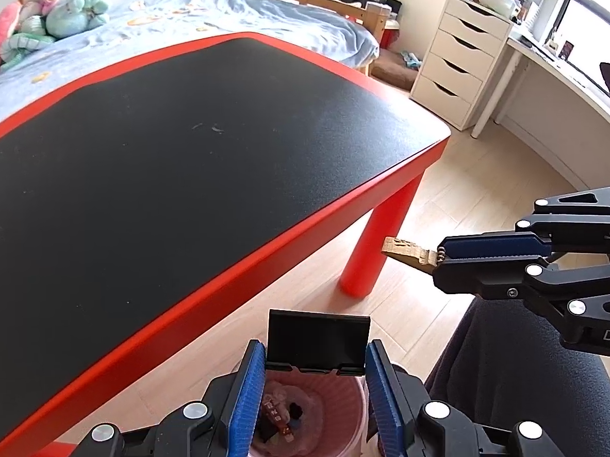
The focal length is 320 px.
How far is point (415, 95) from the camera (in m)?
1.479
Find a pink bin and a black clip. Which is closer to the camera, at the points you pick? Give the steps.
Pink bin: pixel (311, 439), depth ≈ 55.3 cm
Black clip: pixel (316, 342), depth ≈ 12.6 cm
Depths: 12.6 < 55.3
Closer: black clip
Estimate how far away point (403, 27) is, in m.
1.686
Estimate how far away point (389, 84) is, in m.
1.586
